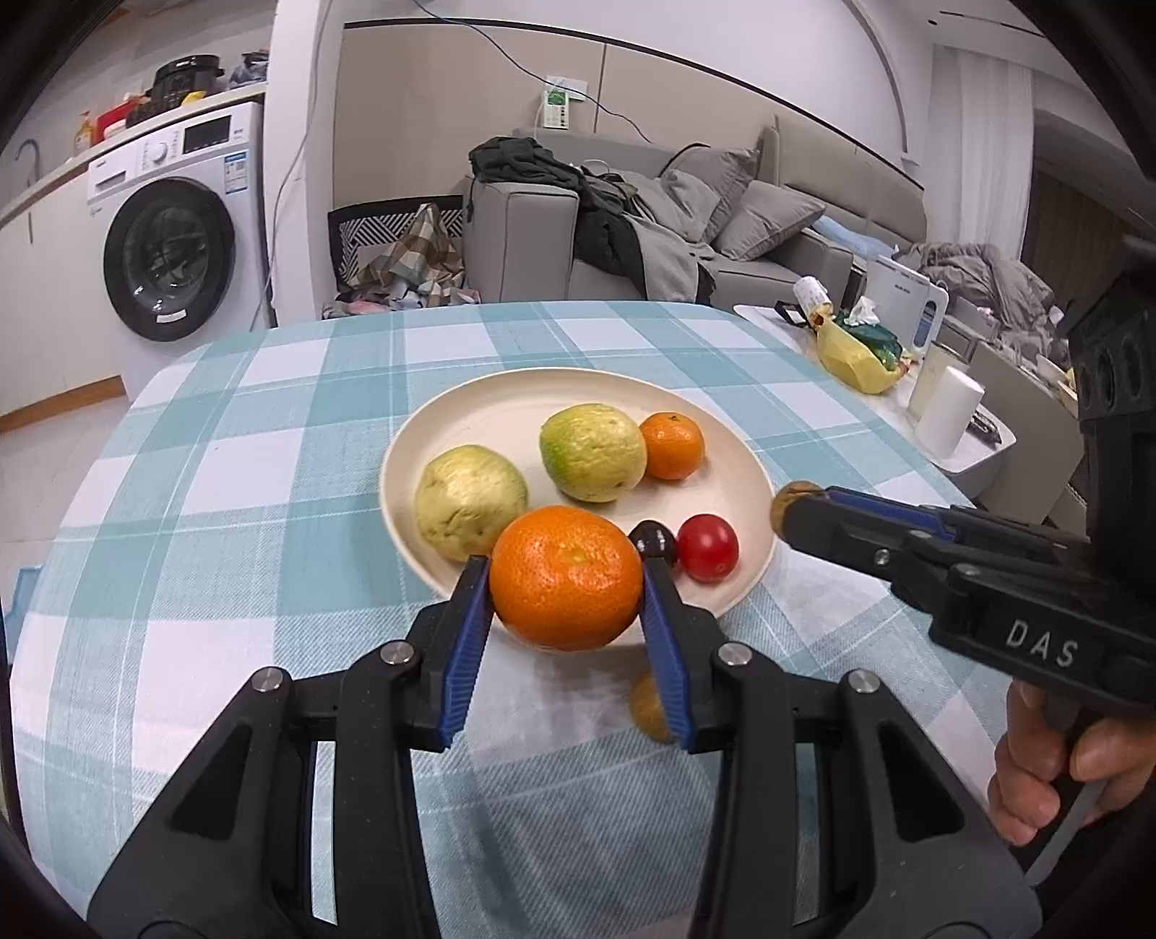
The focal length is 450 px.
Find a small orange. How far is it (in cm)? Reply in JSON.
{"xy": [673, 445], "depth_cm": 23.0}
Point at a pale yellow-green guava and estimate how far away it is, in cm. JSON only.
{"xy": [470, 503], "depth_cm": 16.3}
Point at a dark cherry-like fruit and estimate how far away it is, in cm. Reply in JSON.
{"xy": [654, 541], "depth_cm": 18.0}
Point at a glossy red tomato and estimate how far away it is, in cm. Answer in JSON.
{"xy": [709, 548], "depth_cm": 17.9}
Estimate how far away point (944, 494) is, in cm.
27.5
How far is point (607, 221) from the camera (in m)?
1.029
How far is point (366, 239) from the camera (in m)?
1.392
